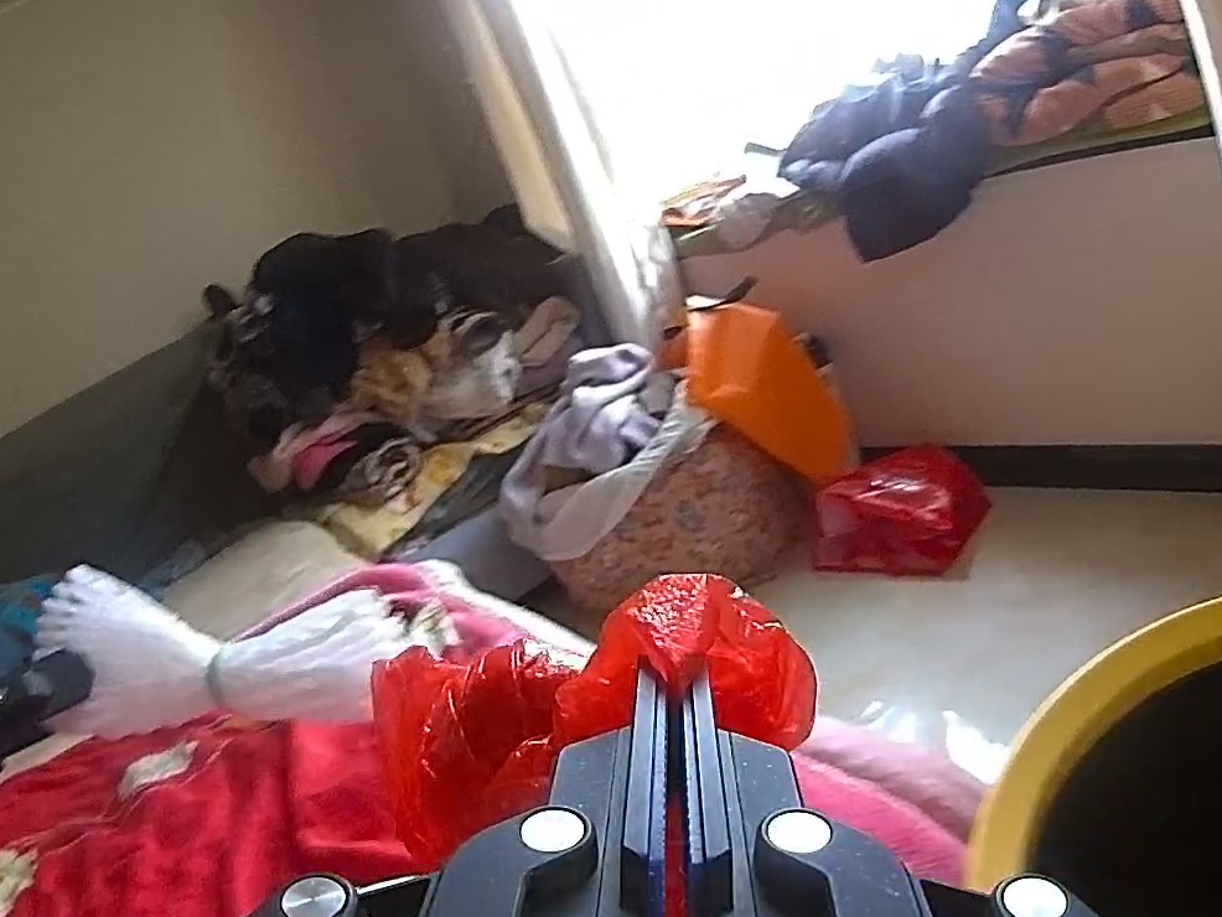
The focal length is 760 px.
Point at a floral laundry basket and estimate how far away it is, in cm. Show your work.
Location: (728, 508)
Opposite edges: (614, 607), (782, 467)
Size in the image = √((782 − 614)² + (607 − 467)²) = 219 px
True size ≈ 46.4 cm
Depth = focal length × true size ÷ size in the image = 760 × 46.4 ÷ 219 = 161.0 cm
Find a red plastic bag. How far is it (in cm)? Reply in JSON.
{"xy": [900, 513], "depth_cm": 142.2}
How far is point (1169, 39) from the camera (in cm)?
85.2
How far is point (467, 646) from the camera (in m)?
0.573
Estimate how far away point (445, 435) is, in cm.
182.8
